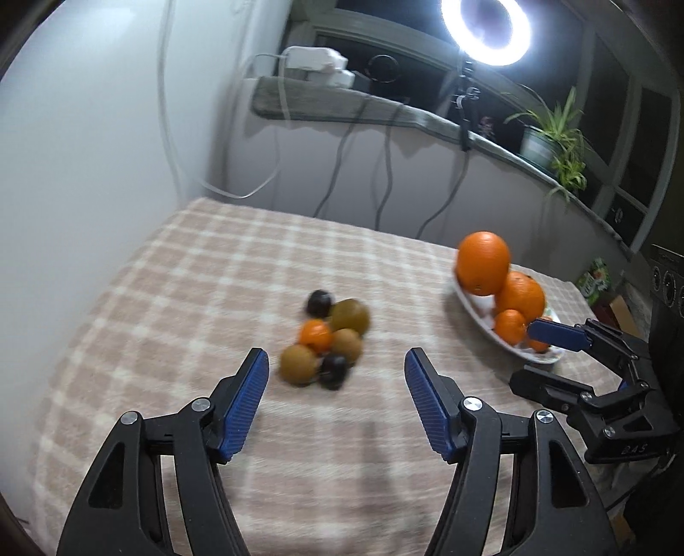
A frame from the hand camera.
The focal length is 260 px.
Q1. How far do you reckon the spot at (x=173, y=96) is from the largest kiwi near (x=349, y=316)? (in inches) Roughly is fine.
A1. 13in.

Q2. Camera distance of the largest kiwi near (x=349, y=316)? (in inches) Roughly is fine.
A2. 8in.

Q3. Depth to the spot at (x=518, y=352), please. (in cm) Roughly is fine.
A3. 19cm.

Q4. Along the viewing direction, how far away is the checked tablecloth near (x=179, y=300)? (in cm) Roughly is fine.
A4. 20cm.

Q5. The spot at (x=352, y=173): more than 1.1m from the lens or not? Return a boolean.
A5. False

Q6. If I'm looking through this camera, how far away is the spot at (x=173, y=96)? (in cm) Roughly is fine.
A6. 21cm.

